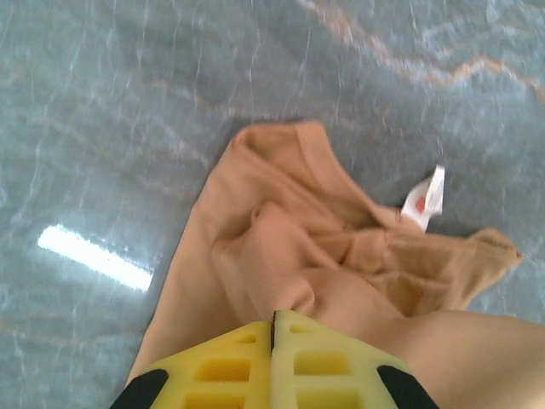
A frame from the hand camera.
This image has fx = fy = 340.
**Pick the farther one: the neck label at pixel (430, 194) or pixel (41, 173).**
the neck label at pixel (430, 194)

